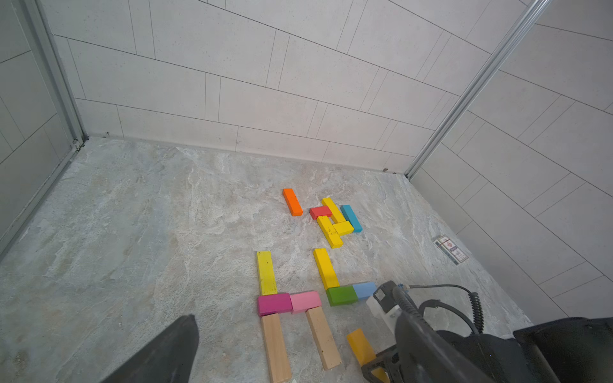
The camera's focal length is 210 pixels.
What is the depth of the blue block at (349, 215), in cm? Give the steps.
Physical size ~ 8.6 cm
Edge pixels: (343, 205), (359, 232)
Size in pixels = sqrt((359 - 343)**2 + (232 - 205)**2) = 31 px
Depth = focal length * physical size / size in pixels = 210 * 8.6 / 31 = 58.3 cm
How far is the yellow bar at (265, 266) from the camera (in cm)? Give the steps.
Physical size ~ 8.1 cm
Edge pixels: (264, 251), (269, 294)
Size in pixels = sqrt((269 - 264)**2 + (294 - 251)**2) = 43 px
Depth = focal length * physical size / size in pixels = 210 * 8.1 / 43 = 39.6 cm
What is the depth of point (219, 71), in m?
0.536
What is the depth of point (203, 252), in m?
0.409
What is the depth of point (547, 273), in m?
0.590
